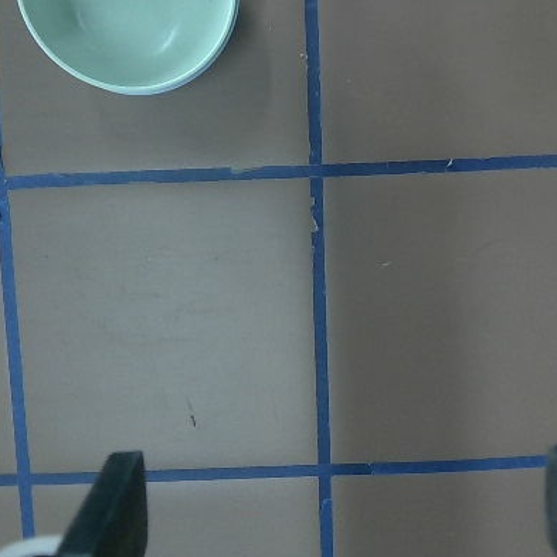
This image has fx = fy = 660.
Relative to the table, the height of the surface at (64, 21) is 3 centimeters.
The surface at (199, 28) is 2 centimeters above the table.
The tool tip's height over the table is 35 centimeters.
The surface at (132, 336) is 0 centimeters above the table.
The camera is 50 centimeters above the table.
